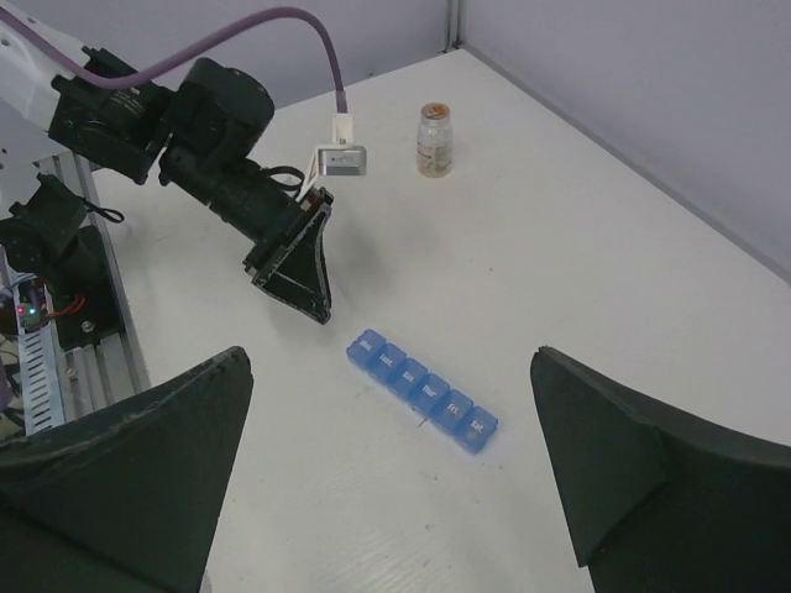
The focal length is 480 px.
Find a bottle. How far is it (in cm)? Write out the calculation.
Pixel: (435, 132)
Opposite edges: (435, 103), (435, 177)
Size in the image = 177 − 103 = 74 px
Actual size ≈ 10.2 cm
Depth = focal length × actual size ÷ size in the image = 480 × 10.2 ÷ 74 = 66.2 cm
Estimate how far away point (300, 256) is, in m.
0.452
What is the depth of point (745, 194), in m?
0.615
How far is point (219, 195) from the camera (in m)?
0.427
